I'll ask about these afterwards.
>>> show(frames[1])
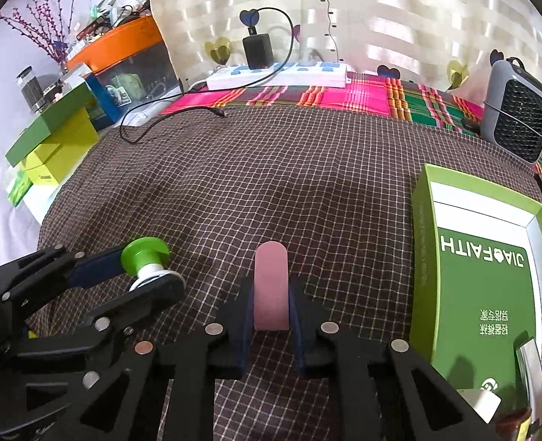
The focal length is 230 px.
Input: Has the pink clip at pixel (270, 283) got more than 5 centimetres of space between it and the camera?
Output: yep
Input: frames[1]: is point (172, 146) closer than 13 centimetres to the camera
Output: nope
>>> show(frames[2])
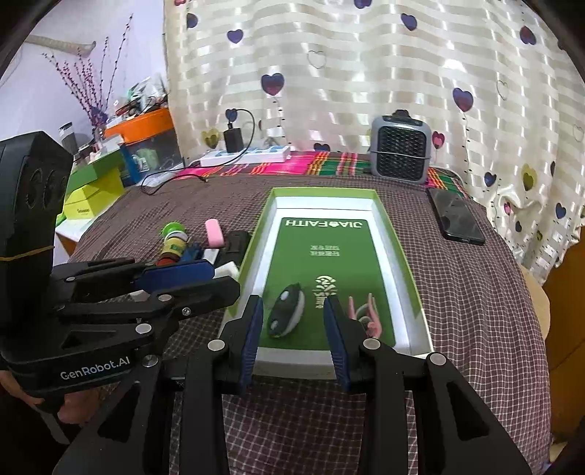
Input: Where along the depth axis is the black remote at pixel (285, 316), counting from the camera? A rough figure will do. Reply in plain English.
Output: It's 17 centimetres away.
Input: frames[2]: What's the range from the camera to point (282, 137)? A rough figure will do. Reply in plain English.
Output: Approximately 59 centimetres.
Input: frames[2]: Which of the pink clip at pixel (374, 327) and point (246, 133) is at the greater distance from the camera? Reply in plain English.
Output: It's point (246, 133).
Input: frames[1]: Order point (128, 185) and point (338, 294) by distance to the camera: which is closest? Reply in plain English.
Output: That would be point (338, 294).
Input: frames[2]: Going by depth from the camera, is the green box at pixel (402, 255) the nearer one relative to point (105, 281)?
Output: nope
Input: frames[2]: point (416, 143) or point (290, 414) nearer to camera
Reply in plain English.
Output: Point (290, 414) is closest.
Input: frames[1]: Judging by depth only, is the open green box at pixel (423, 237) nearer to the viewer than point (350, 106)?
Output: yep
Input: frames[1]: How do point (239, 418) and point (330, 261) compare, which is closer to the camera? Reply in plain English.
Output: It looks like point (239, 418) is nearer.
